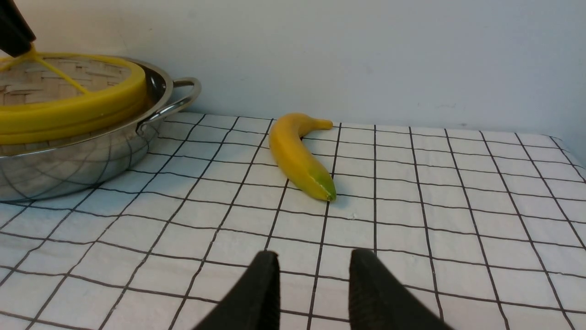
Can you tell how far point (231, 129) is from the camera? I need it in m. A rough figure will do. 0.56m.
Tell me by how much point (82, 48) is farther from the camera than point (146, 292). I need it in m. A rough figure will do. 0.25m.
Between point (82, 48) and point (146, 292), how far is it? I need it in m. A rough figure will do. 0.40m.
How far is point (189, 168) from where the picture was taken? I need it in m. A rough figure will do. 0.47m.
Can you tell how far point (17, 57) is from the camera? I need it in m. A rough figure will do. 0.43m.
If I'm looking through this camera, how far away is point (273, 158)? I need it in m. A rough figure will do. 0.49m.
